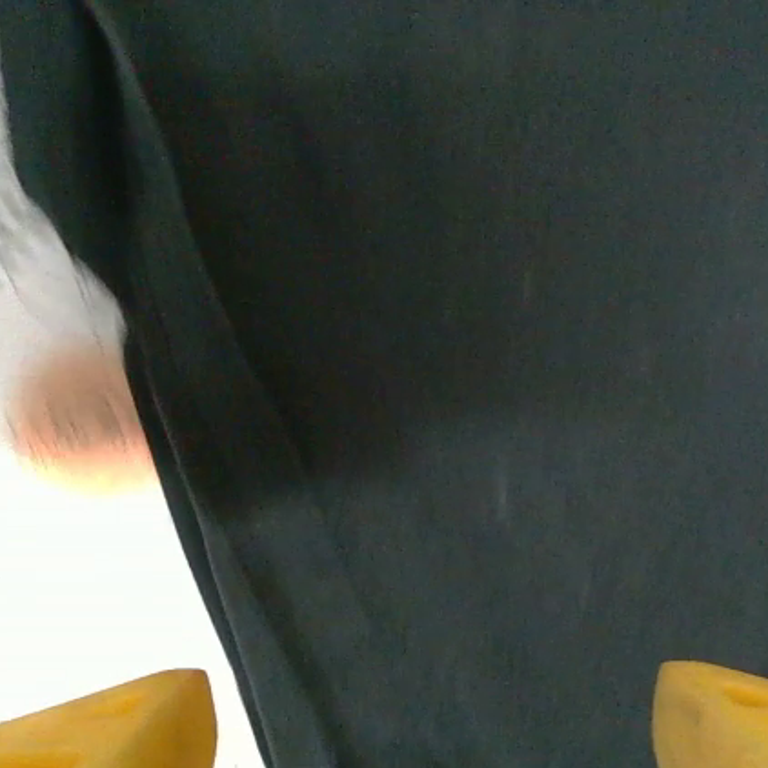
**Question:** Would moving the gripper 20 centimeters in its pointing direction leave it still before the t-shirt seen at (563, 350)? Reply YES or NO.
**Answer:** NO.

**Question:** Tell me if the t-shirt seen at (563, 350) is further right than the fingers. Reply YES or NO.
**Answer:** YES.

